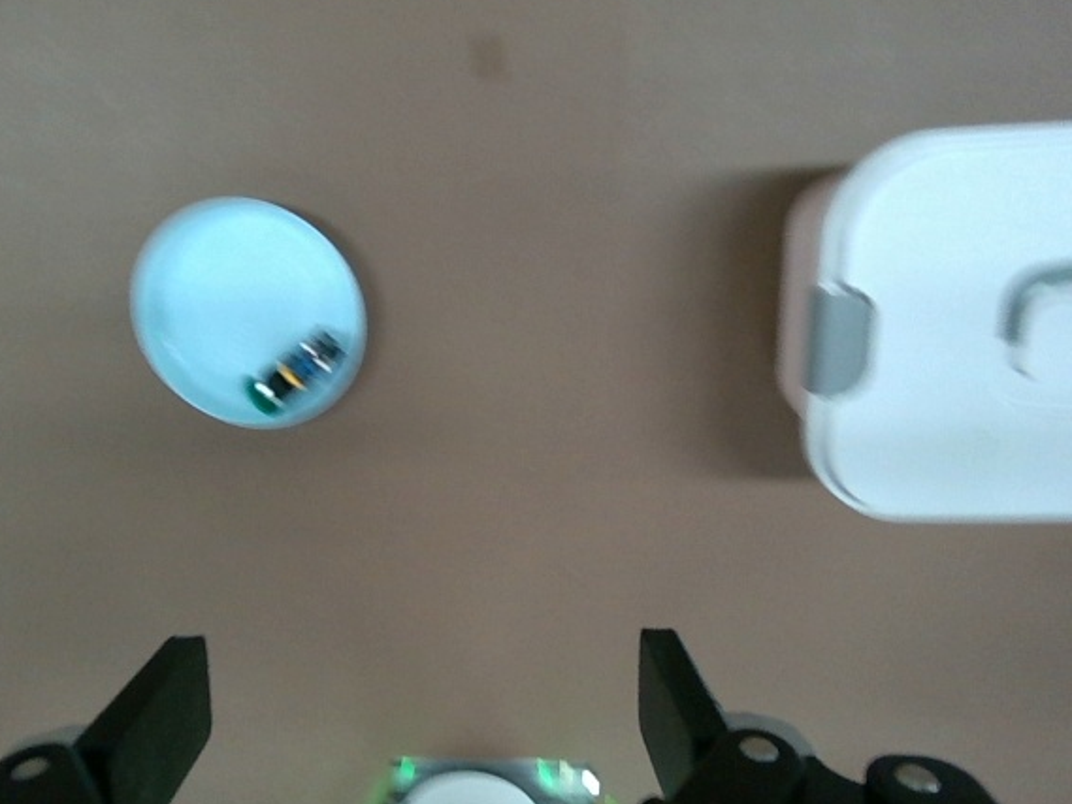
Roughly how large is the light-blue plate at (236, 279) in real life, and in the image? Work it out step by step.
Physical size ≈ 19.4 cm
Edges: (161, 226), (336, 400)
Size in the image = √((336 − 161)² + (400 − 226)²) = 247 px
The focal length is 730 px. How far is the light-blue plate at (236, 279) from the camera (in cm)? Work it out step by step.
Distance = focal length × physical size ÷ size in the image = 730 × 19.4 ÷ 247 = 57.3 cm
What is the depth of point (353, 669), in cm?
68.8
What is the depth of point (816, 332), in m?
0.438
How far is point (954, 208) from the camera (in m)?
0.411
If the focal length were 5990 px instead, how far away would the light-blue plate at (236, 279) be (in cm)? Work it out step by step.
Distance = focal length × physical size ÷ size in the image = 5990 × 19.4 ÷ 247 = 470.5 cm
